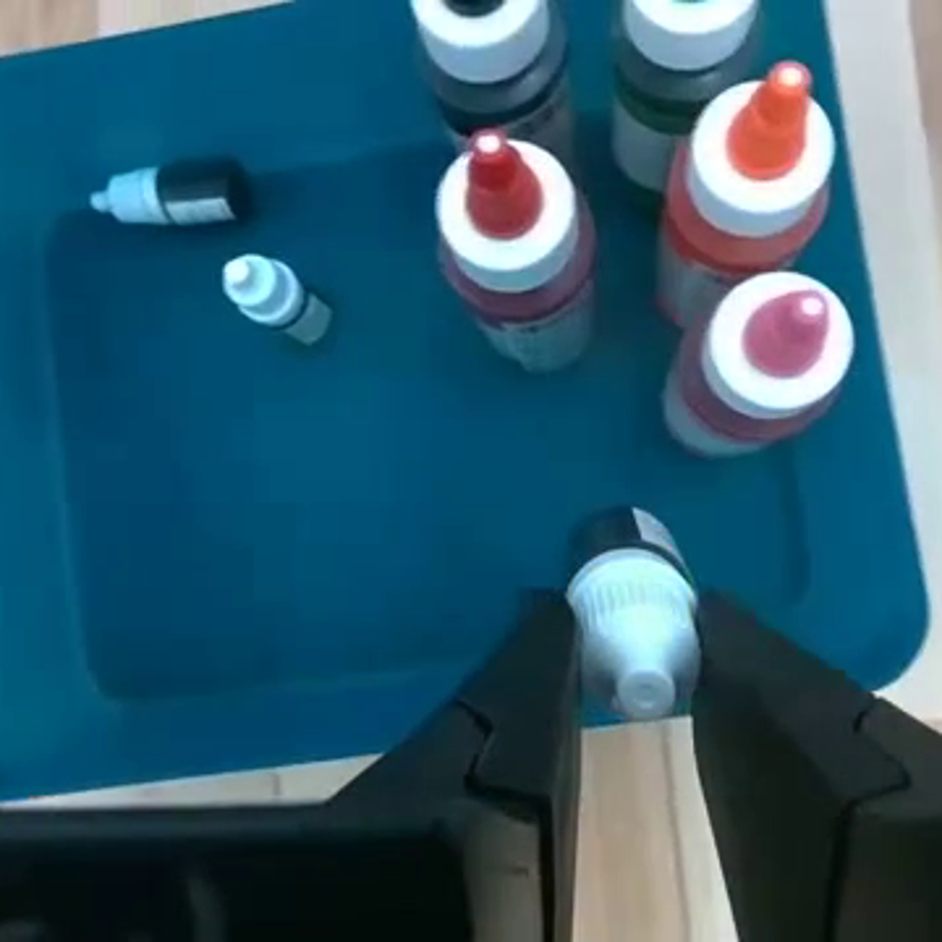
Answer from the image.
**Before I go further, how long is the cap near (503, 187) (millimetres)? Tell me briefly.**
The longest visible dimension of the cap near (503, 187) is 20 millimetres.

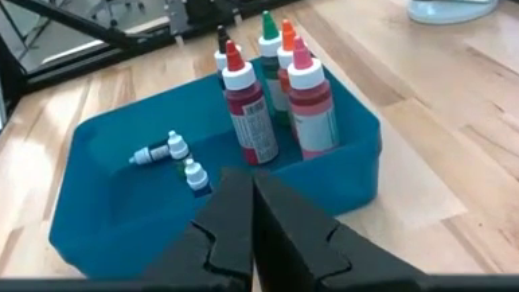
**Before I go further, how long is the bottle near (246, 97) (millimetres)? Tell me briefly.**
The longest visible dimension of the bottle near (246, 97) is 118 millimetres.

